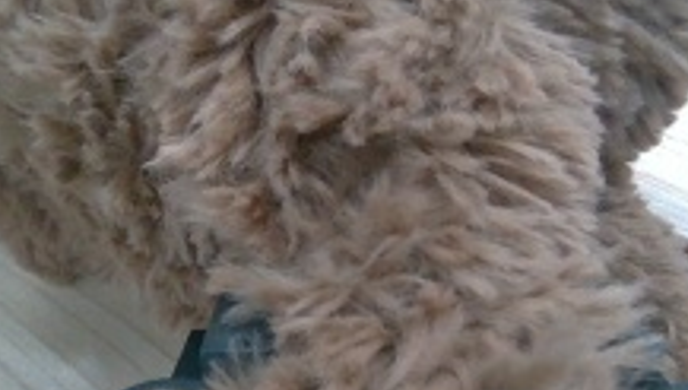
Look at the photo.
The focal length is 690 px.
Input: Out of point (45, 385) and point (397, 122), which one is the farther away?
Output: point (45, 385)
Input: Please report the distance between the lens and point (226, 45). Measure in centimetres. Leave out the unit.
Output: 7.8
Input: Estimate how far point (508, 80) lies from point (344, 65) in the physical scene. Measure in centimetres. Leave out the unit.
Output: 1.9
